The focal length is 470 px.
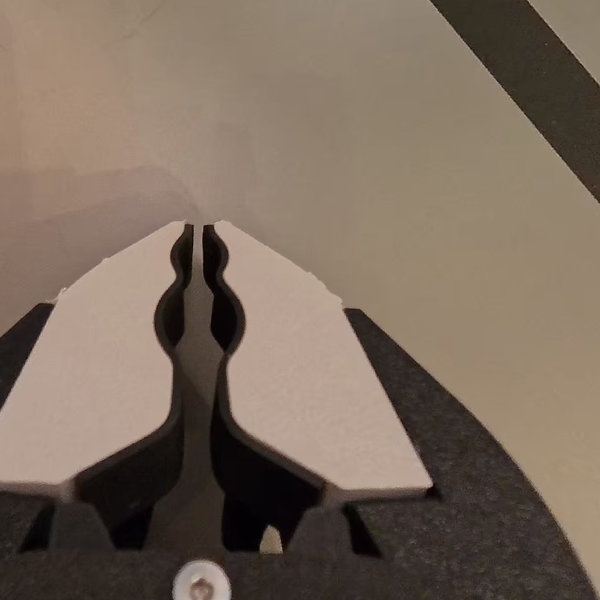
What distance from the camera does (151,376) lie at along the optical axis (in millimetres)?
76

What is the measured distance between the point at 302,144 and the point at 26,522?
0.490 ft

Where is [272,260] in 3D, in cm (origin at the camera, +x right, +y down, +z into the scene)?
(-0.7, -1.0, 10.9)

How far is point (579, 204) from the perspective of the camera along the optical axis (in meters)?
0.220

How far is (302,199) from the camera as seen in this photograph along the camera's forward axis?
0.553 feet

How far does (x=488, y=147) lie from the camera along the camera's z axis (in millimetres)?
208

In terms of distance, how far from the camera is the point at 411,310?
178 millimetres

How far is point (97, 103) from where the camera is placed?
5.63 inches

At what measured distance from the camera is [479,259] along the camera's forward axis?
0.195 meters

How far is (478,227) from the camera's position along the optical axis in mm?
197

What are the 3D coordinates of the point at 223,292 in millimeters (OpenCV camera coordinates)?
(-17, -2, 97)

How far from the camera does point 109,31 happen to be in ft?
0.488

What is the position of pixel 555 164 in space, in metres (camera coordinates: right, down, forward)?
(0.101, -0.058, 0.220)
